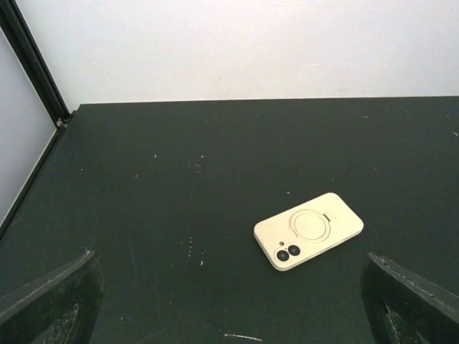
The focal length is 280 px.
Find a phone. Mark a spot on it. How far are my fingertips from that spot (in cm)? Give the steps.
Where the fingertips would meet: at (232, 271), depth ≈ 9.6 cm
Phone: at (300, 233), depth ≈ 38.9 cm
Forward = object depth − fingertip depth = 38.9 − 9.6 = 29.3 cm
Right of the fingertips ≈ 9.6 cm
Down from the fingertips ≈ 4.9 cm
Straight-line distance = √(forward² + right² + down²) = √(29.3² + 9.6² + 4.9²) = 31.2 cm
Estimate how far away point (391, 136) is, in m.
0.552
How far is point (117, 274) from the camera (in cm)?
35.9
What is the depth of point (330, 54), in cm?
57.1
